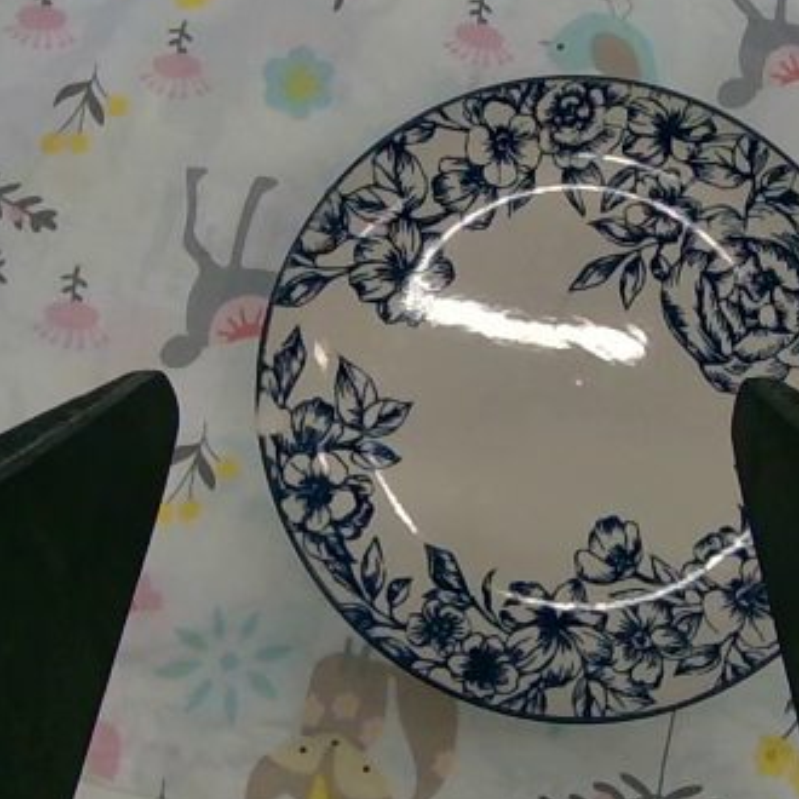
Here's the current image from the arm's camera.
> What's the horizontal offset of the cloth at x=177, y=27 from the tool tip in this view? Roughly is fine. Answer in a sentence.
The lateral move that lines the hand up with the cloth at x=177, y=27 is 11 centimeters to the left.
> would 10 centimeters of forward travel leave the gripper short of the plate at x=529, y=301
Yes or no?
Yes
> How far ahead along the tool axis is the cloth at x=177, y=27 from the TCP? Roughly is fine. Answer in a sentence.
The fingertips would come level with the cloth at x=177, y=27 after a forward move of 21 centimeters.
